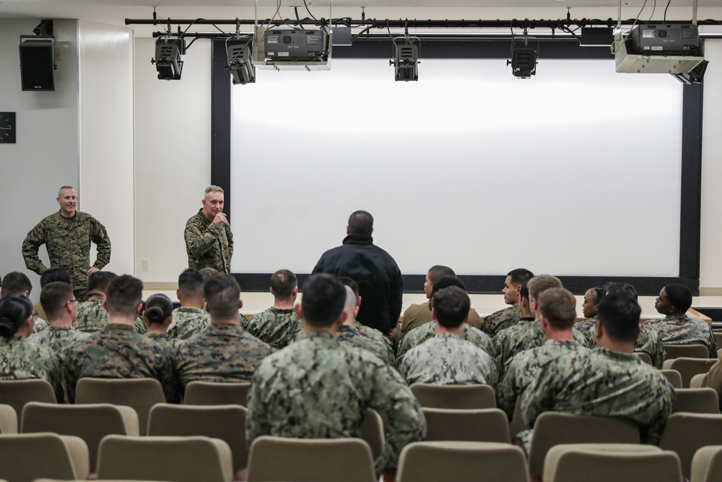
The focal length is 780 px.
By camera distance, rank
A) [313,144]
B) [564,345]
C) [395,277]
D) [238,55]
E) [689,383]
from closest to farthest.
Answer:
[564,345] → [689,383] → [395,277] → [238,55] → [313,144]

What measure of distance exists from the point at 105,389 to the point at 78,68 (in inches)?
226

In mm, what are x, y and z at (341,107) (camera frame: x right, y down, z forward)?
(-246, -1653, 9680)

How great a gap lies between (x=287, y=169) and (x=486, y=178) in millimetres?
2467

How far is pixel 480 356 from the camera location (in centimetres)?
337

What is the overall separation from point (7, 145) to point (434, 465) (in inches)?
281

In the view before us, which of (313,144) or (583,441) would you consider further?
(313,144)

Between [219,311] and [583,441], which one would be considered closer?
[583,441]

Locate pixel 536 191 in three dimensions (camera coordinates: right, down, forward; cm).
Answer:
(217, -62, 970)

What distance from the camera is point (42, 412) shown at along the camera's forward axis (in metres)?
2.78

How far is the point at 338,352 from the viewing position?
2436 millimetres

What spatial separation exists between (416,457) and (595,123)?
8.18 meters

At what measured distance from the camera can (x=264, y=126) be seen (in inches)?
383

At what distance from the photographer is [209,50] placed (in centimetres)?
966

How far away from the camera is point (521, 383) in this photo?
10.9 feet

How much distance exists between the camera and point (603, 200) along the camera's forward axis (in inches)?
383

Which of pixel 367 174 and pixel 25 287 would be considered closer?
pixel 25 287

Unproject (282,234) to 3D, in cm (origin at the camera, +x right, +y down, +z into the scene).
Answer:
(-98, -8, 981)

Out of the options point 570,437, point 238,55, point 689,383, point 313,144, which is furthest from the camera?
point 313,144

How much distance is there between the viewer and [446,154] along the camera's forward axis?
9.69m

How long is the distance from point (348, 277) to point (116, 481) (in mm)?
3005

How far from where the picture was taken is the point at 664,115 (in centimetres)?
964

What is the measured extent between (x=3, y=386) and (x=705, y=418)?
269 cm
